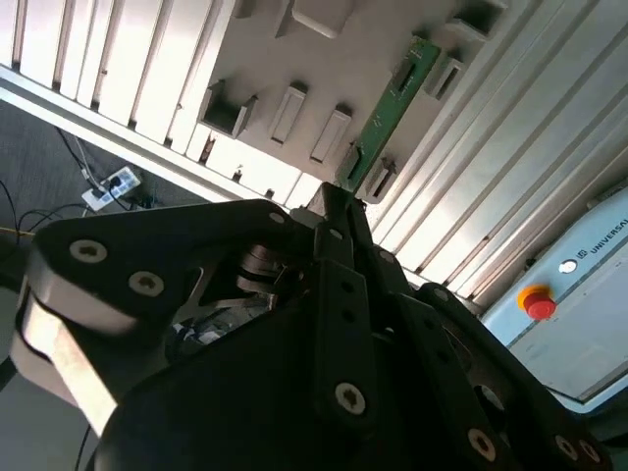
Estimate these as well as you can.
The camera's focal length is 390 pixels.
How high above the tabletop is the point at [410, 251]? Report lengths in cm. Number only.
0
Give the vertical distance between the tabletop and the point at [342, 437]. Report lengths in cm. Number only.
35
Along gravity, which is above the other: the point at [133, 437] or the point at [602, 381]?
point at [133, 437]
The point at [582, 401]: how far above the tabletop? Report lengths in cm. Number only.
3
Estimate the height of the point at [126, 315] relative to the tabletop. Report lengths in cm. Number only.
34
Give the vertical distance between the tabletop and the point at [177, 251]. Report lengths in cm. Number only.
32
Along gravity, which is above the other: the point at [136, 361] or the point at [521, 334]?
point at [136, 361]
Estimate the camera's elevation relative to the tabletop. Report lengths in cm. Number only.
39
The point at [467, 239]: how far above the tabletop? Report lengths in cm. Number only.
0
